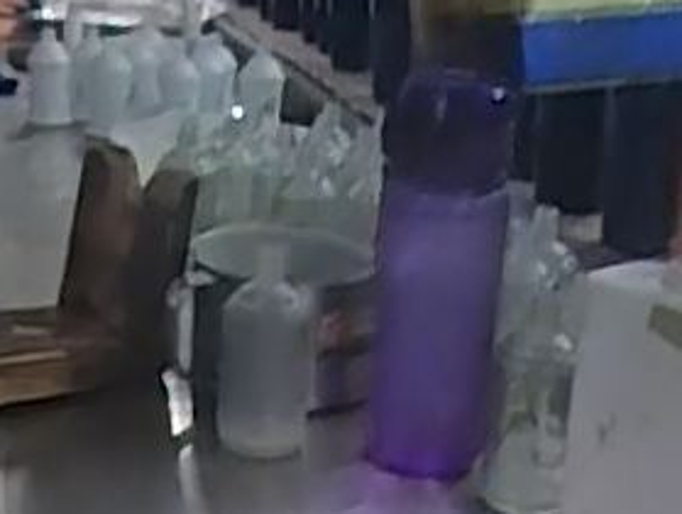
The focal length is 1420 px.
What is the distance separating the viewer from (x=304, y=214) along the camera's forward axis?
1.138 meters

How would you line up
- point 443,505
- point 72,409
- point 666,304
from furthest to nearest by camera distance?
point 72,409 > point 443,505 > point 666,304

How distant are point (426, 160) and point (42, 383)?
0.935 feet

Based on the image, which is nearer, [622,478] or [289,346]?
[622,478]

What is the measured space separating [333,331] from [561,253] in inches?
6.35

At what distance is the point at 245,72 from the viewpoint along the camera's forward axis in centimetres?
172.3

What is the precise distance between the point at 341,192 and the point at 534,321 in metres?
0.406

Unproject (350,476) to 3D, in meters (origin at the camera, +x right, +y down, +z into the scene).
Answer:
(0.006, 0.129, 0.844)

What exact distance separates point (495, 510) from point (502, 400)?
0.213 ft

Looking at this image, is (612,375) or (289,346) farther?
(289,346)

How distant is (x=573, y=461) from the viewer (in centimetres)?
68.7

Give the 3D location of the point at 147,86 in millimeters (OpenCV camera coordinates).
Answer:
(-227, -200, 1664)

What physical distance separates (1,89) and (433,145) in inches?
49.02

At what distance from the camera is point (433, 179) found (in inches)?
32.75

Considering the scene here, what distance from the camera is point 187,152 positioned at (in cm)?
118.1

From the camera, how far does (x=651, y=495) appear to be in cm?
66.0

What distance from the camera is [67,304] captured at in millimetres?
1003

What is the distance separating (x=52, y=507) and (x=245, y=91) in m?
0.904

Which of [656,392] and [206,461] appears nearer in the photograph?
[656,392]

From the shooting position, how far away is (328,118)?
4.280 ft

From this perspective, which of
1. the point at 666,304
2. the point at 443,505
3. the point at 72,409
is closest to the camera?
the point at 666,304

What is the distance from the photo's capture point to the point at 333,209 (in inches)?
45.15

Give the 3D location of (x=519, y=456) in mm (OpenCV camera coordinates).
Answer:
(102, 114, 827)
